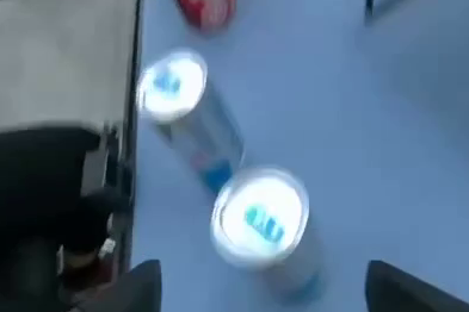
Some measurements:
Could you tell me the side and height adjustment to line the gripper up with the red Coke can at pixel column 213, row 19? Measure in metres.
left: 0.032 m / up: 0.110 m
How far ahead of your fingertips is the red Coke can at pixel column 213, row 19, counting only the way the gripper faces? Measure in metres.
about 0.398 m
